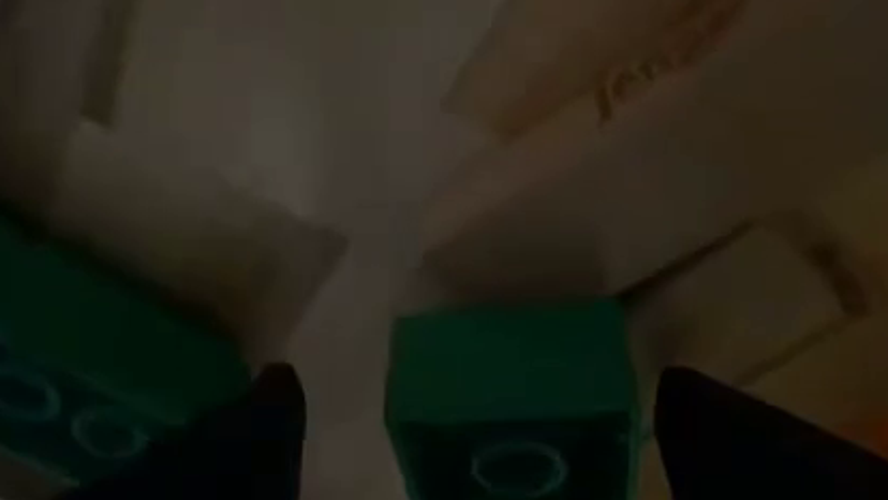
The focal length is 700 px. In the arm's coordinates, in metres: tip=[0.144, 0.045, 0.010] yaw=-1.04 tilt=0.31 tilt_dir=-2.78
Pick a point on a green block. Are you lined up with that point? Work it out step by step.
Green block: at (515, 408)
Spot straight below the gripper: (491, 403)
Gap right in the picture ≈ 0.002 m
Gap up in the picture ≈ 0.013 m
Picture right, in the arm's axes = (cos(yaw), sin(yaw)) = (cos(-1.04), sin(-1.04)) = (0.506, -0.862)
Picture up, in the arm's axes = (-sin(yaw), cos(yaw)) = (0.862, 0.506)
Move = gap right × picture right + gap up × picture up = 0.002 × (0.506, -0.862) + 0.013 × (0.862, 0.506) = (0.012, 0.005) m
Target = tip + move = (0.144, 0.045) + (0.012, 0.005) = (0.156, 0.050) m
Distance to move = √(0.012² + 0.005²) = 0.013 m
Lined up (within 0.02 m)? 0.013 < 0.02, so yes
